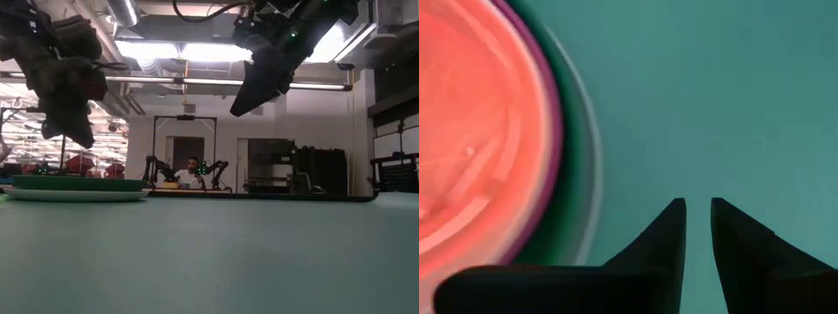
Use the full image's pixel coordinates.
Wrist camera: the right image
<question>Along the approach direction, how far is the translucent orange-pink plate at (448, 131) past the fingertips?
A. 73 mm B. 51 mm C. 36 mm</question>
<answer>B. 51 mm</answer>
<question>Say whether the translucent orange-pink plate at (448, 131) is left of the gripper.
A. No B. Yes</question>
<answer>B. Yes</answer>
